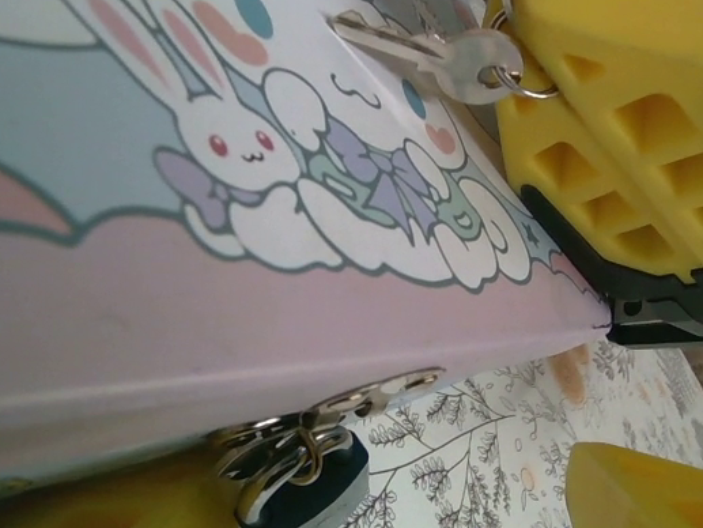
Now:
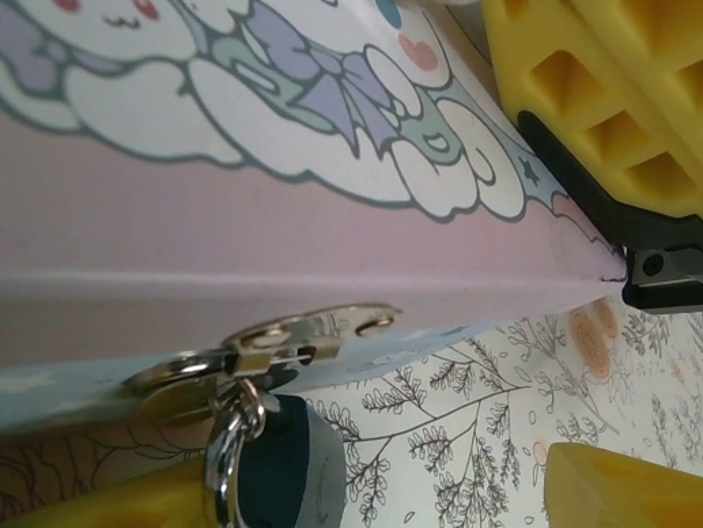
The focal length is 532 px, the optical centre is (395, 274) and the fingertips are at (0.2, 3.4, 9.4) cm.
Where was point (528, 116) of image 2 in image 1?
[530, 189]
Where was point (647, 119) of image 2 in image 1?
[634, 198]
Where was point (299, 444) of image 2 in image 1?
[343, 482]
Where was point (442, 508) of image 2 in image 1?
out of view
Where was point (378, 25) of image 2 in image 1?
[410, 118]
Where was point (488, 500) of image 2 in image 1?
[484, 525]
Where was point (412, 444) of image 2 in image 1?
[414, 475]
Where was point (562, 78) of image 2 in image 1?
[561, 161]
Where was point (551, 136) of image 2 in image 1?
[550, 206]
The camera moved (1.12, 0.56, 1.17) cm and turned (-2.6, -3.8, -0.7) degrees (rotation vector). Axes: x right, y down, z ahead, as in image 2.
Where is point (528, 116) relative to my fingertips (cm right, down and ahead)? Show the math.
Match in image 1: (530, 189)
Lens distortion: small
With the camera's turn undone = (530, 189) rotated by (2.6, 3.8, 0.7) degrees = (571, 164)
Parallax in y = 164 - 116 = 48 px
Pixels from centre = 164 - 274 = -110 px
Depth = (focal length × move down - pixels from centre × move ahead) / parallax = (532 × 0.56 - (-110) × 1.17) / 48 = (297.92 - (-128.7)) / 48 = 426.62 / 48 = 8.9 cm
Right of the camera = (x - centre x) × depth / focal length = (528 - 395) × 8.9 / 532 = 2.2 cm
Down from the camera = (y - centre y) × depth / focal length = (116 - 274) × 8.9 / 532 = -2.6 cm
From the fingertips = (right, down, depth) - fingertips = (2.2, -2.6, 8.9) - (0.2, 3.4, 9.4) = (2.0, -6.0, -0.5) cm
If I closed now, would that point be between the fingertips? no
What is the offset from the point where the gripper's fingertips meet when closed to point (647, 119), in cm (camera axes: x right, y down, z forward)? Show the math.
Match in image 1: (634, 198)
Lens distortion: small
With the camera's turn undone = (634, 198) rotated by (2.6, 3.8, 0.7) degrees = (681, 174)
Parallax in y = 174 - 119 = 55 px
Pixels from centre = 174 - 274 = -100 px
Depth = (focal length × move down - pixels from centre × move ahead) / parallax = (532 × 0.56 - (-100) × 1.17) / 55 = (297.92 - (-117)) / 55 = 414.92 / 55 = 7.5 cm
Right of the camera = (x - centre x) × depth / focal length = (647 - 395) × 7.5 / 532 = 3.6 cm
Down from the camera = (y - centre y) × depth / focal length = (119 - 274) × 7.5 / 532 = -2.2 cm
From the fingertips = (right, down, depth) - fingertips = (3.6, -2.2, 7.5) - (0.2, 3.4, 9.4) = (3.4, -5.6, -1.9) cm
If I closed now, would that point be between the fingertips? no
